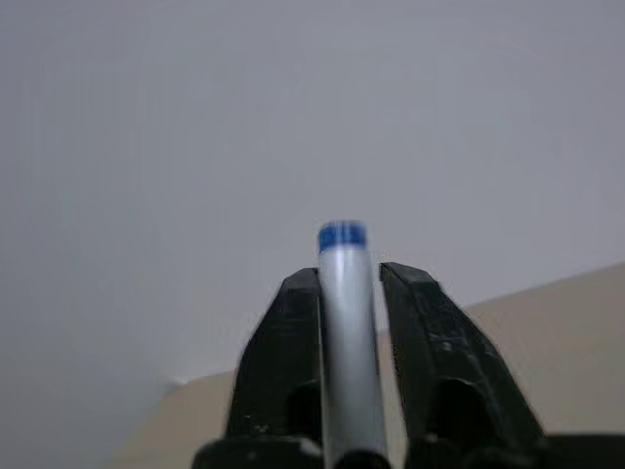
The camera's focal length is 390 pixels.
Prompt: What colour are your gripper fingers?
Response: Your gripper fingers are black.

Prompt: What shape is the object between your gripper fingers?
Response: It is a long, thin cylinder.

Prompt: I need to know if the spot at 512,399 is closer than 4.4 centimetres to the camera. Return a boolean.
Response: False

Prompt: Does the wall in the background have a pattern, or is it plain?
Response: The wall looks plain, with no pattern.

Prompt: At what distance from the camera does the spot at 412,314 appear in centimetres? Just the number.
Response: 7.4

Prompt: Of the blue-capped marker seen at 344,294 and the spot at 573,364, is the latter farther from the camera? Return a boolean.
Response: True

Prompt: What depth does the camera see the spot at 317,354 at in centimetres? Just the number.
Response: 6.3

